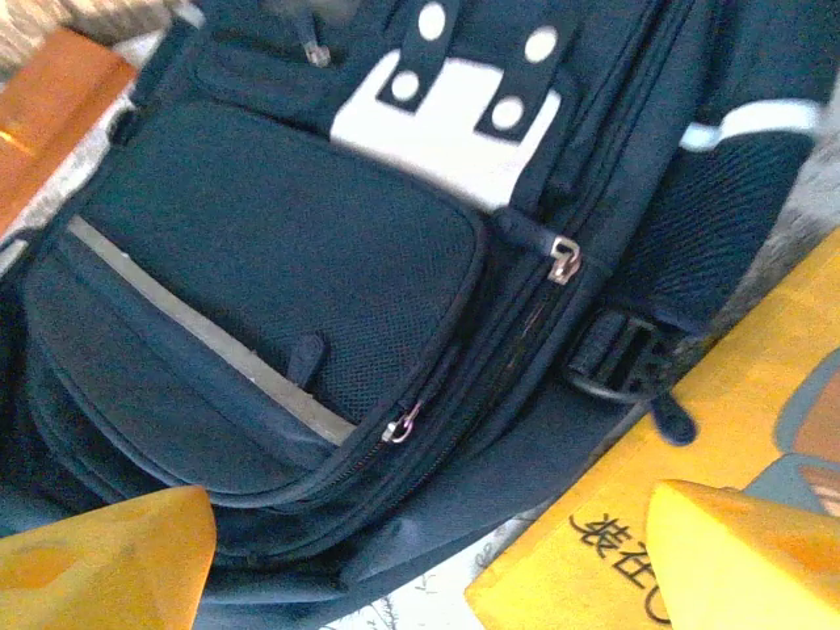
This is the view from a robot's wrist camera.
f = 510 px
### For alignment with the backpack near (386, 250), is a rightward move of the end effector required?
No.

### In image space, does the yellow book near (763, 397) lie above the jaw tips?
Yes.

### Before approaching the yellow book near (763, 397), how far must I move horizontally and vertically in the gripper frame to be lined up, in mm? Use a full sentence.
It's 125 mm to the right and 35 mm down in the gripper's frame.

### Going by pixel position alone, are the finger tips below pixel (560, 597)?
No.

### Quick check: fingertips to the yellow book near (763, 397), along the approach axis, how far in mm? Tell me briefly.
86 mm more.

